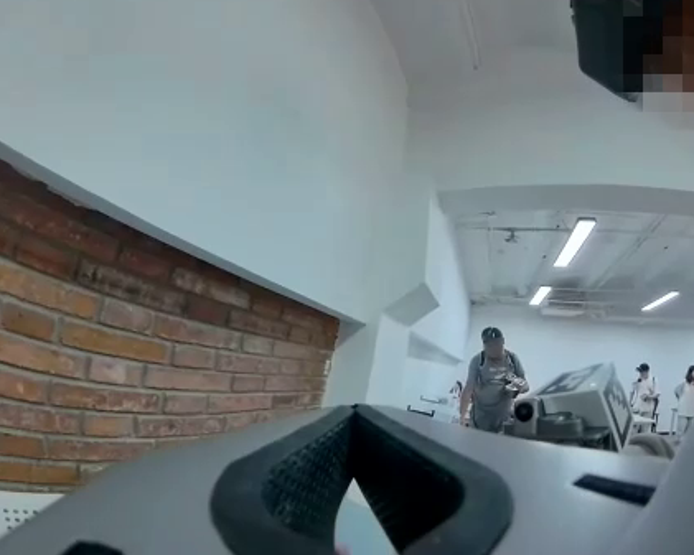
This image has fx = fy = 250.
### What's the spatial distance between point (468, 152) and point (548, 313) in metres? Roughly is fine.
5.93 m

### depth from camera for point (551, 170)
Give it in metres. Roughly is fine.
0.95 m

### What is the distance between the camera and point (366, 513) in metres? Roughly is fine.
0.64 m

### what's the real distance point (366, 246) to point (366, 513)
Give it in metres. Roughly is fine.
1.00 m

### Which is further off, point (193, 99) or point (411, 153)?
point (411, 153)

